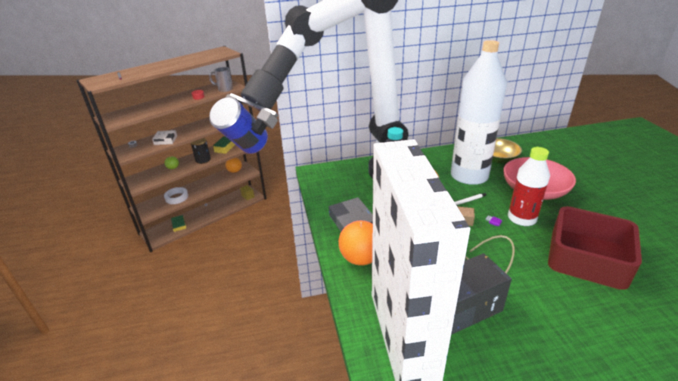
depth from camera for the can at (x=237, y=125)
Answer in inches. Answer: Depth: 31.4 inches.
depth from camera for the point at (x=564, y=226)
Answer in inches. Answer: Depth: 32.9 inches.
depth from camera for the bottle at (x=530, y=188)
Answer in inches. Answer: Depth: 32.0 inches.
depth from camera for the box at (x=349, y=213)
Answer in inches. Answer: Depth: 34.4 inches.
depth from camera for the point at (x=556, y=179)
Answer in inches. Answer: Depth: 38.1 inches.
